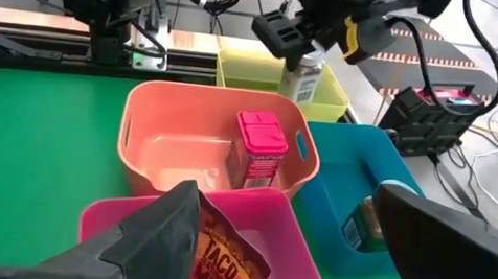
**Determine if the blue bin at pixel (361,160) sits right or left of the orange bin at pixel (177,135) in the picture.**
Right.

**Which lateral direction decreases the gripper's distance from the pink-lidded paprika tin at pixel (258,149)?**
Left.

